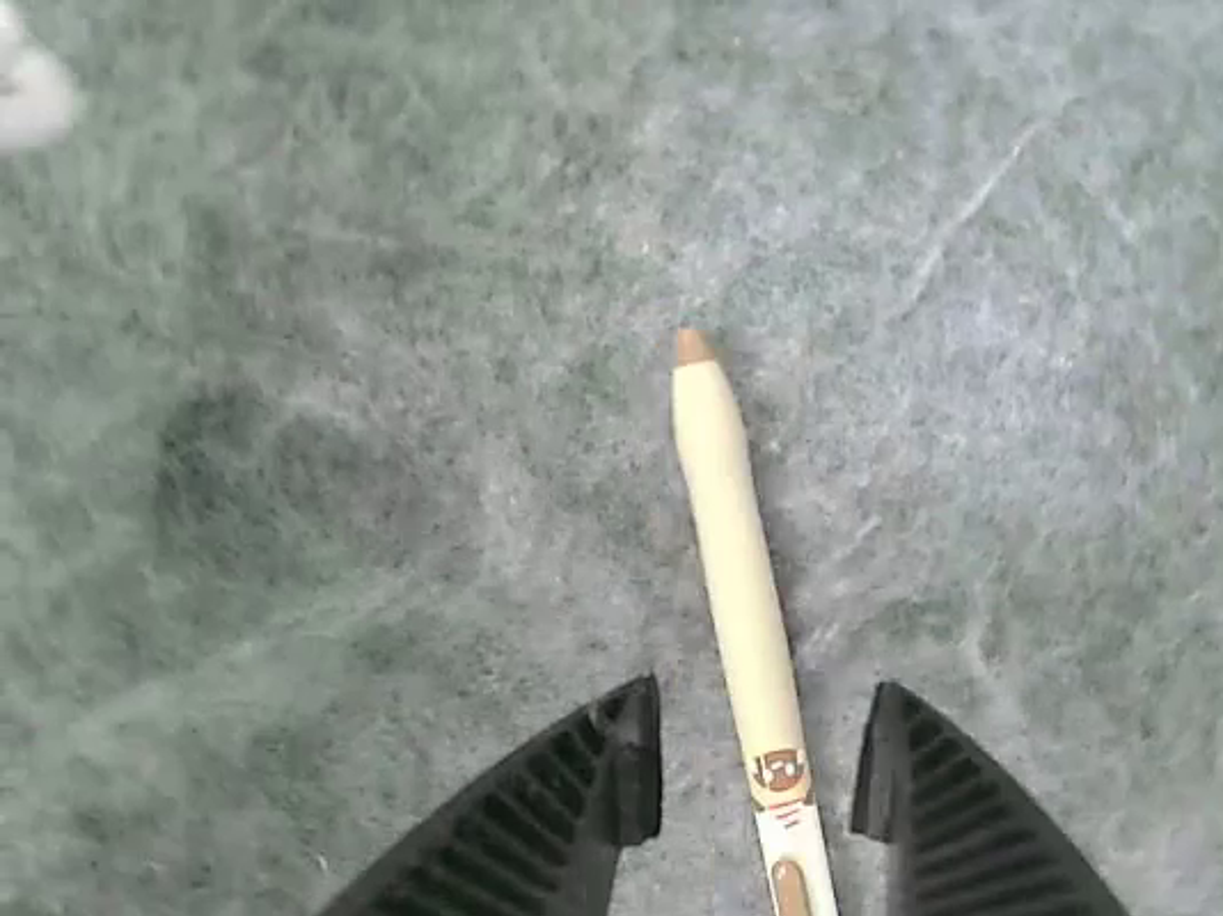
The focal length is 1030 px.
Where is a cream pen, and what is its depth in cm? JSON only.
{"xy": [722, 507], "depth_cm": 16.3}
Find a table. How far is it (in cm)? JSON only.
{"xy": [1146, 344], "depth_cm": 16.8}
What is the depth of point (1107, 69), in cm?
16.3
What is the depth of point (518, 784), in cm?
11.1
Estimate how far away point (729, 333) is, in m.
0.167
